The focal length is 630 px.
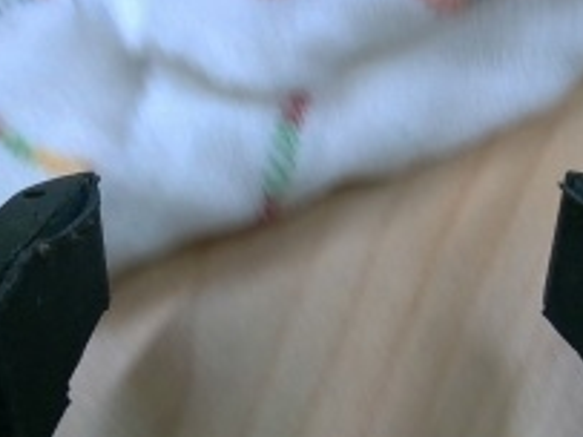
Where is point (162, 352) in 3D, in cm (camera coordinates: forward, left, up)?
(11.3, 2.3, -2.4)

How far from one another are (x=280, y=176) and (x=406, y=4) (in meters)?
0.039

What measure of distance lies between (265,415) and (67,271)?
44 millimetres

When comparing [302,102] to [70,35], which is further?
[70,35]

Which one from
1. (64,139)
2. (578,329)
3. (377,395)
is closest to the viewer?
(578,329)

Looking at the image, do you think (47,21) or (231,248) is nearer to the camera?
(231,248)

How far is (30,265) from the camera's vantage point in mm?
75

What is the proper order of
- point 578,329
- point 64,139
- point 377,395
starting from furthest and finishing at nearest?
point 64,139 > point 377,395 > point 578,329

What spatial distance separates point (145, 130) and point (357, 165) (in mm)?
42

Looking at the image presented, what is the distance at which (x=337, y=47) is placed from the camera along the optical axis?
0.117 meters

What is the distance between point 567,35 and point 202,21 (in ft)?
0.251

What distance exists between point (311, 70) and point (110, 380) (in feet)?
0.221

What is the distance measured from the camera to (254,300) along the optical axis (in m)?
0.117

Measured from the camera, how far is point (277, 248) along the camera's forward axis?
0.122 metres

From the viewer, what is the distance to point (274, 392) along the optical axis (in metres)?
0.109

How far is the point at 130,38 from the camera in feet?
0.373

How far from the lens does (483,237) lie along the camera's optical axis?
124mm

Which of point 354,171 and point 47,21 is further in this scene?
point 47,21

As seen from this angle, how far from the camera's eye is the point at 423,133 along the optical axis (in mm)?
129

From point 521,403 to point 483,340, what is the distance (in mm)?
12

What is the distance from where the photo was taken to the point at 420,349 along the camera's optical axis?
0.372 feet

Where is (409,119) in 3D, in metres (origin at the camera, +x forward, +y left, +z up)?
(0.126, -0.024, 0.020)

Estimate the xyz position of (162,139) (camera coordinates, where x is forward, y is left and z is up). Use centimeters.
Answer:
(10.7, 2.2, 1.4)
